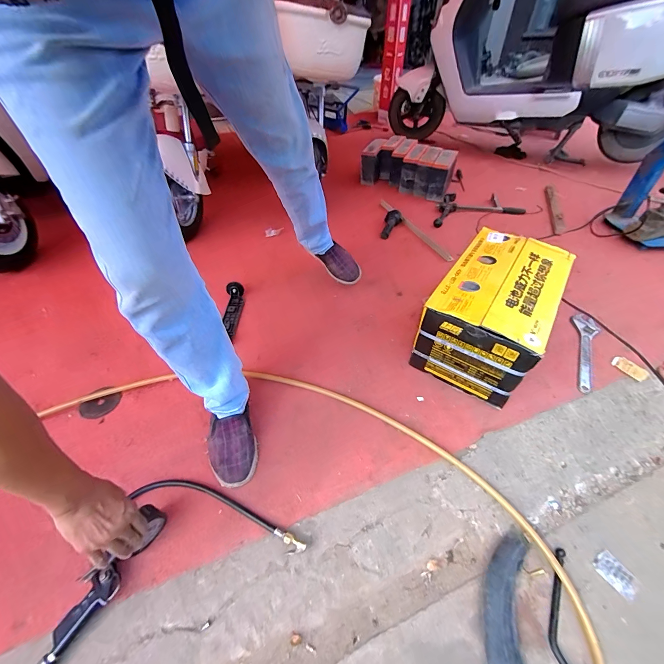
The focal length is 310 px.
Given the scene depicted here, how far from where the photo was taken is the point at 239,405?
658 mm

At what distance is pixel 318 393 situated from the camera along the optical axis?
76.4cm

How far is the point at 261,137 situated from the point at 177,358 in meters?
0.427

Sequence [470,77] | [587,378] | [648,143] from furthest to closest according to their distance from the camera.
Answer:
[470,77] → [648,143] → [587,378]

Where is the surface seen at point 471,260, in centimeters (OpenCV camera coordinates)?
(36.5, -18.6, 80.5)

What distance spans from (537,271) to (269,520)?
2.662 feet

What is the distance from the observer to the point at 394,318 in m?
0.970

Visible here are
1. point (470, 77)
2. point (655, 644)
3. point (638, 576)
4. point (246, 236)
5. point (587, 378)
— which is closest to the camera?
point (655, 644)

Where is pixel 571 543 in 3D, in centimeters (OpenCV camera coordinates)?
(44.5, 39.4, 57.4)

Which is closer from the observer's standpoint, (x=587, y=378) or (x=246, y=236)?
(x=587, y=378)

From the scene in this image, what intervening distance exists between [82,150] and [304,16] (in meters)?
1.131

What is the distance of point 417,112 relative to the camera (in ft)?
7.732

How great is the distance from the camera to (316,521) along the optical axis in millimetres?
592

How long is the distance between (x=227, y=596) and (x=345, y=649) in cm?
20.8

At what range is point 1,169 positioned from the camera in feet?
3.402

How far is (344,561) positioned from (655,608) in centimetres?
50.8

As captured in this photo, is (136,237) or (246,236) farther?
(246,236)

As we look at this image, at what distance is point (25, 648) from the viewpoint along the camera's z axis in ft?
1.537

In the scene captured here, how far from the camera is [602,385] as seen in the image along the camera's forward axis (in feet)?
2.627

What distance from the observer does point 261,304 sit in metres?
1.027

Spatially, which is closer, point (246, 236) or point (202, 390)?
point (202, 390)

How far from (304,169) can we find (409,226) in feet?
2.738

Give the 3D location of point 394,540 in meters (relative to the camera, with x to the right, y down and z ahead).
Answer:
(0.117, 0.390, 0.577)
